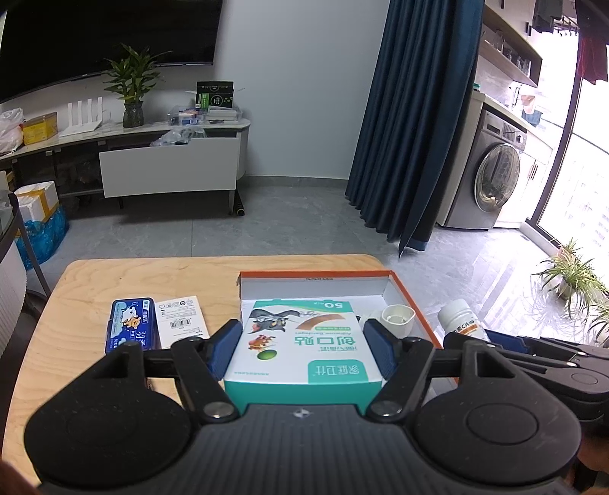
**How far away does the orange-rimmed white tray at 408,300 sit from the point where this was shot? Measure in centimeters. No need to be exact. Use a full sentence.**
The camera sees the orange-rimmed white tray at 408,300 at a depth of 38 centimeters.

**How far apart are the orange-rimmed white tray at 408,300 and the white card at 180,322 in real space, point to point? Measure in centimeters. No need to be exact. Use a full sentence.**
From the orange-rimmed white tray at 408,300 to the white card at 180,322 it is 30 centimeters.

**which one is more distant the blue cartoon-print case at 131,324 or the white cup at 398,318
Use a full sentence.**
Of the two, the blue cartoon-print case at 131,324 and the white cup at 398,318, the farther is the white cup.

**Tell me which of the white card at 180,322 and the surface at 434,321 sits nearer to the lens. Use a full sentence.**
Between the white card at 180,322 and the surface at 434,321, the lens is nearest to the white card at 180,322.

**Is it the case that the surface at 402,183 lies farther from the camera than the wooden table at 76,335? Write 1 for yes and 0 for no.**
1

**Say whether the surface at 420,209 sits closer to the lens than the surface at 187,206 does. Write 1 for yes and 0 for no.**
1

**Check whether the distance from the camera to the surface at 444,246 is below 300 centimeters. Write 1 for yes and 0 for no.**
1

